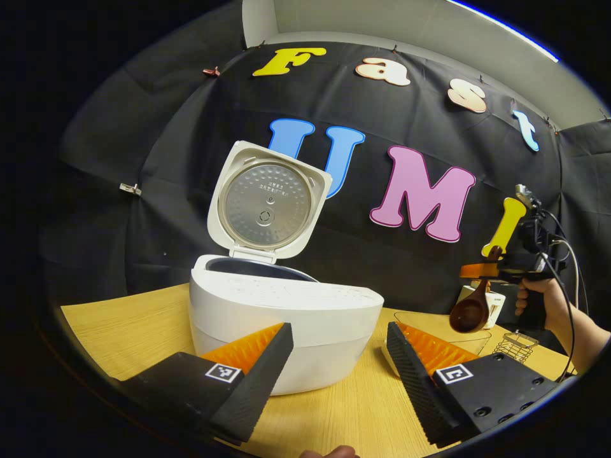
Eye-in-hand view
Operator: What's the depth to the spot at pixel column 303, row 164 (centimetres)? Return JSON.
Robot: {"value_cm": 40.0}
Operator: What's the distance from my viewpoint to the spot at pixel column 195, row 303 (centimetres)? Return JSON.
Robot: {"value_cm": 15.3}
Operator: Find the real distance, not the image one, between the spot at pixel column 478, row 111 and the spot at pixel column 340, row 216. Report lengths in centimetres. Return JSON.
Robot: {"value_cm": 79.8}
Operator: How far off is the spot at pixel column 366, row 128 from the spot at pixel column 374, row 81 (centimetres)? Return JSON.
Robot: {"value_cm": 29.9}
